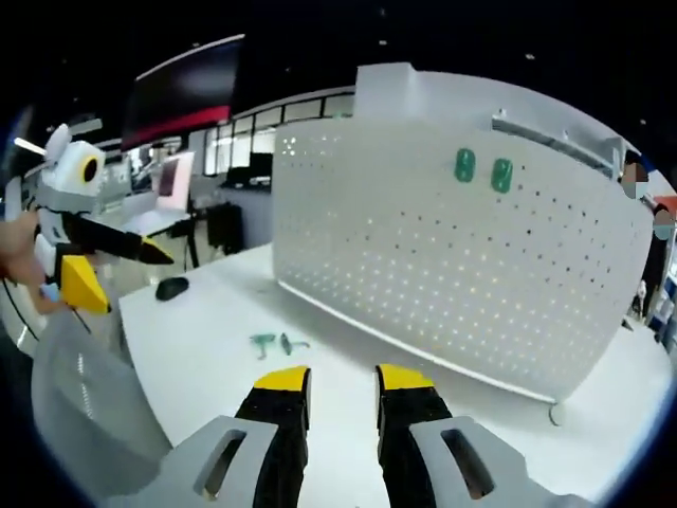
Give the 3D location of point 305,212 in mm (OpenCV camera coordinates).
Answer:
(-72, -96, 417)

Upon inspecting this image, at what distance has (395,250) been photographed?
0.334 meters

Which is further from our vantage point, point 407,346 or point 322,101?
point 322,101

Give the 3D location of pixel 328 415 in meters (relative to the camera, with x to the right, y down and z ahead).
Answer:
(-0.019, 0.201, 0.245)

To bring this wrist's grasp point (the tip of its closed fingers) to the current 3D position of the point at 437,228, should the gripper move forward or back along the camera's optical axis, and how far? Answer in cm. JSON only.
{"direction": "forward", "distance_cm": 15.7}

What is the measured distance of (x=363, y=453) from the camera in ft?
0.636

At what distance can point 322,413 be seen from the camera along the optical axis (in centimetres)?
24.6

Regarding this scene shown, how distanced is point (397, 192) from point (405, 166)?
39 mm

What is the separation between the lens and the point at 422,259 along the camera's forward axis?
1.021 feet

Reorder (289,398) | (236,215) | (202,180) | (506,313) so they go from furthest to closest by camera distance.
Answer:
(202,180)
(236,215)
(506,313)
(289,398)

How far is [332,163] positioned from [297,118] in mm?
4424

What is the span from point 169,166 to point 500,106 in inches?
120.95

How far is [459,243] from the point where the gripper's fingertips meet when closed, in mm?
220

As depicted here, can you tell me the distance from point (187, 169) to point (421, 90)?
284.7cm

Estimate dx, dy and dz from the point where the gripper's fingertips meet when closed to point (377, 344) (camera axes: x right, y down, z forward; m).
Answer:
(0.050, 0.092, 0.254)

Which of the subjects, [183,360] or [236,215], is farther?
[236,215]

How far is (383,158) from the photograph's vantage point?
0.298 m

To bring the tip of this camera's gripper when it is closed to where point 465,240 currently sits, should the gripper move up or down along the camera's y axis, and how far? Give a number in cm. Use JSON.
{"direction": "up", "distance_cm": 8.4}

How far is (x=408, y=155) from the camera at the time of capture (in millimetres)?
275

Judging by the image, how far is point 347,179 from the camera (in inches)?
13.49

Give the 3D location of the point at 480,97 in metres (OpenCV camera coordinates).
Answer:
(1.633, -1.947, 1.731)

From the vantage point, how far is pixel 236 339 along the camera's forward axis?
349mm

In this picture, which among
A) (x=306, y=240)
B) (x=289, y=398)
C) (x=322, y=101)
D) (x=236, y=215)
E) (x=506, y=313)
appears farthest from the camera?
(x=322, y=101)

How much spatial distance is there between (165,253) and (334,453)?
0.302 m

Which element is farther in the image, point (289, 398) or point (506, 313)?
point (506, 313)

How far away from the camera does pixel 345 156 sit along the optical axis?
0.331 m

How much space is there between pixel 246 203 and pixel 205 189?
9.779ft
